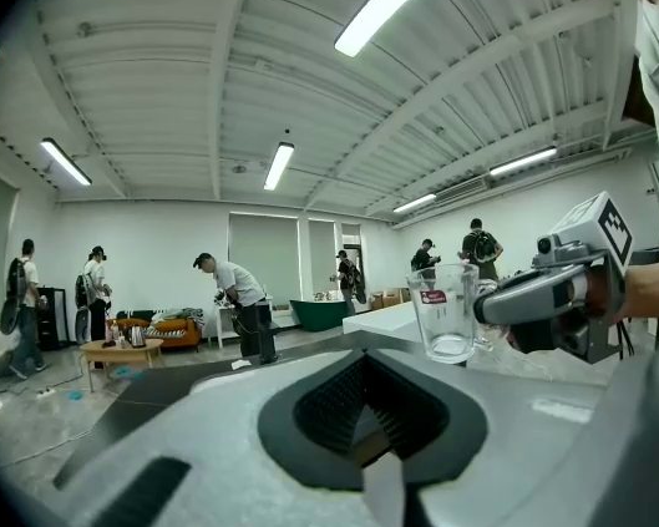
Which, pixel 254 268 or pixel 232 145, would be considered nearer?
pixel 232 145

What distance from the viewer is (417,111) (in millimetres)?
1569

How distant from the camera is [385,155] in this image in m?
2.704

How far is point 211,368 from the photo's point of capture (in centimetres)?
48.1

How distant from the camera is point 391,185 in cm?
371.5

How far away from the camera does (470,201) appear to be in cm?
341.5

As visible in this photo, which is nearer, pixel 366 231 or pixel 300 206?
pixel 300 206

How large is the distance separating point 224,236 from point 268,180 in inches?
69.12

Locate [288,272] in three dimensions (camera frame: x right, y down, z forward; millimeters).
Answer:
(-930, 197, 4257)

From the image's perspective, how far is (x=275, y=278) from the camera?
4.117 meters

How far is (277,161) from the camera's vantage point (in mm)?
2259

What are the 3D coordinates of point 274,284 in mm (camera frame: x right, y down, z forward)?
(-1200, 461, 4090)

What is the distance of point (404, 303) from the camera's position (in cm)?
238.1

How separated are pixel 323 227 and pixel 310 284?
4.875 ft

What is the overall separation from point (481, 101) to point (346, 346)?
2.893m

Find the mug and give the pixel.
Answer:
[442,307]

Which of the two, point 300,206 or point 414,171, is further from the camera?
point 300,206

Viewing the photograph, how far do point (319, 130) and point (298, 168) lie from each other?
0.967 metres
